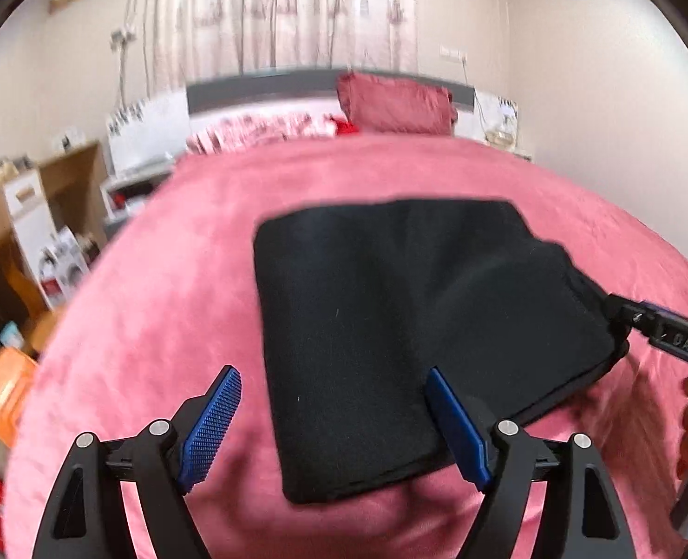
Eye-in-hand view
(1) I need the actual distance from the spot at (318, 332) to the dark pink pillow at (396, 104), not the on-screen one. Roughly is fine.
Solution: 161 centimetres.
(2) I need the actual distance from the black pants at (409, 329) to the pink bed cover at (157, 311), not the on-screen one. Roughly is fine.
Solution: 22 centimetres.
(3) I need the actual distance from the spot at (576, 303) to the spot at (143, 370), not the on-screen one. Roughly is fine.
Solution: 31 centimetres.
(4) I need the actual distance from the spot at (294, 54) to the spot at (185, 174), not the on-screen one. Roughly is fine.
Solution: 106 centimetres.
(5) I need the actual distance from the spot at (438, 130) to the spot at (308, 464), not the on-screen one. Roughly is fine.
Solution: 177 centimetres.
